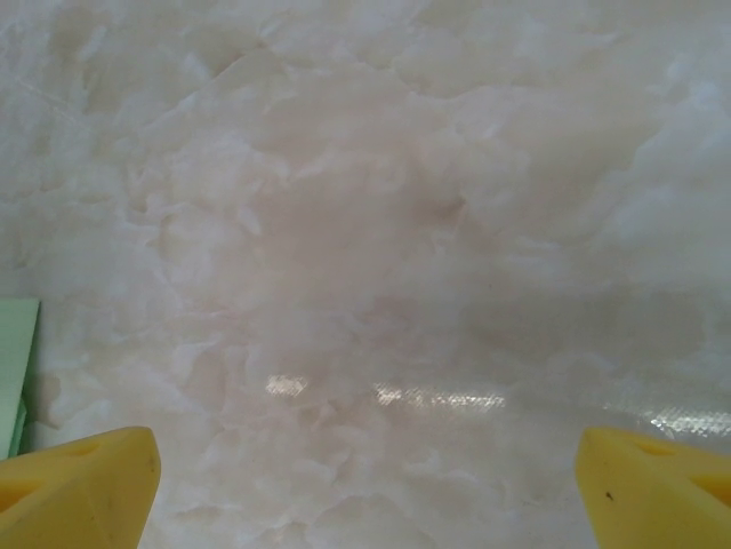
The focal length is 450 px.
how far do the fingers have to go forward to get to the green paper at (x=18, y=313)
Roughly is fine.
=> approximately 14 cm
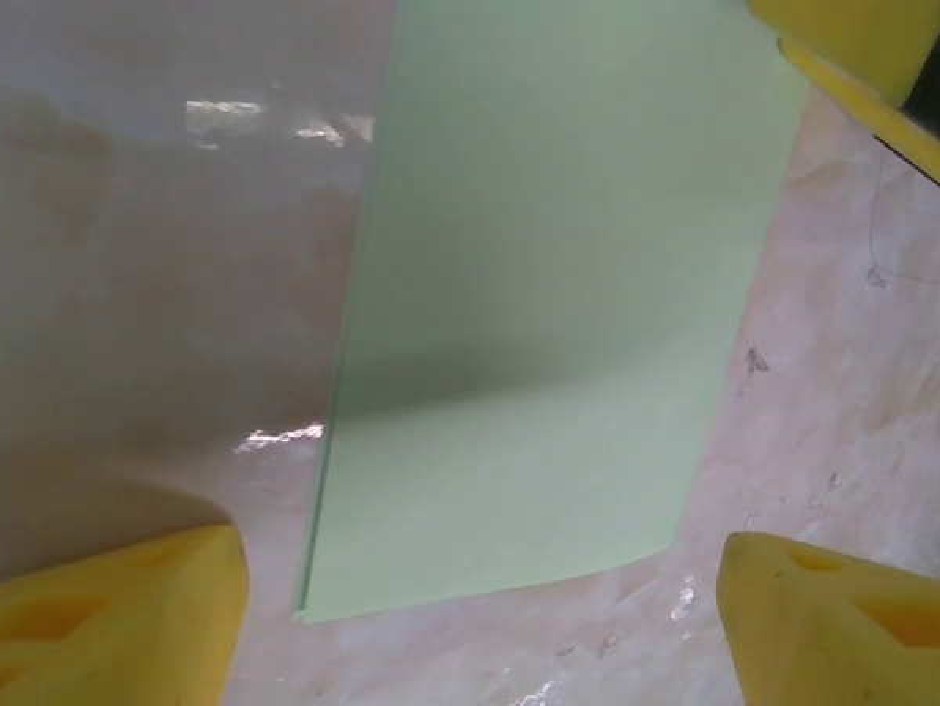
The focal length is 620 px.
how far do the fingers have to go forward to get to the green paper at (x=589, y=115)
Roughly is fine.
=> approximately 4 cm
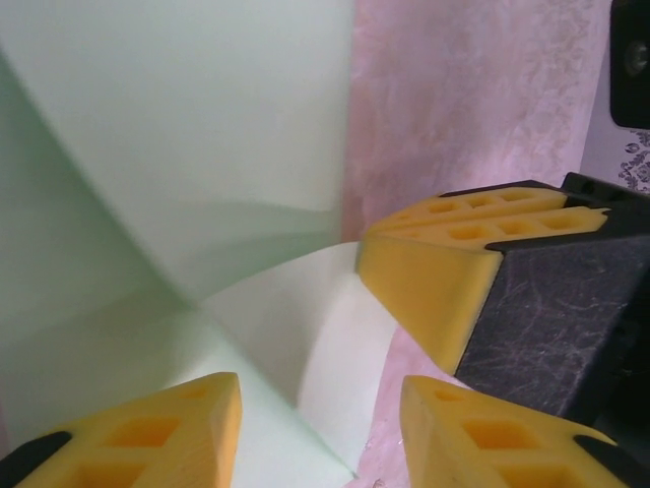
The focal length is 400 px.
how far do the fingers have to go forward to get to the paper at (x=303, y=317)
Roughly is fine.
=> approximately 4 cm
